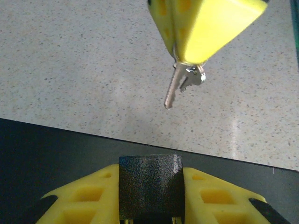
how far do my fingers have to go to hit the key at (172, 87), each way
right by 10 mm, up by 42 mm, forward by 19 mm

